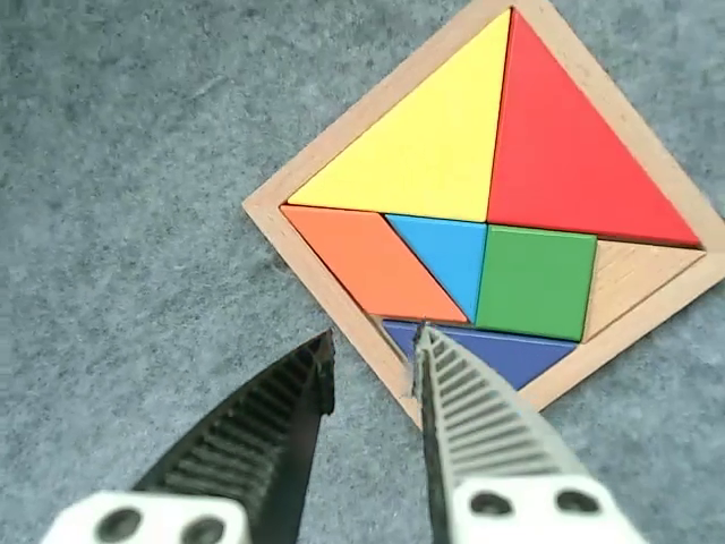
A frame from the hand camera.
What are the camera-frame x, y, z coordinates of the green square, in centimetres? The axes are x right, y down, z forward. (5.7, 0.3, 16.9)
